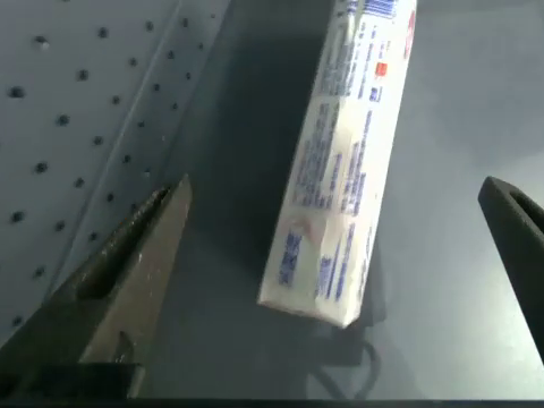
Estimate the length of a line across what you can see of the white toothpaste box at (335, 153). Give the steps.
Actual size ≈ 4.1 cm
Endpoints: (299, 144), (388, 166)
Size in pixels = sqrt((388 - 299)^2 + (166 - 144)^2) = 92 px
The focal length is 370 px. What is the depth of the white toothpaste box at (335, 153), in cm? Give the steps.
Distance from the camera = focal length * actual size / size in pixels = 370 * 4.1 / 92 = 16.5 cm
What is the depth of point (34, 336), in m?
0.070
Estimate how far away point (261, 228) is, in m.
0.223
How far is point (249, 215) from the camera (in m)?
0.225
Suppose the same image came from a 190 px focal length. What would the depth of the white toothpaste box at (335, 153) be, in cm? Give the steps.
Distance from the camera = focal length * actual size / size in pixels = 190 * 4.1 / 92 = 8.5 cm
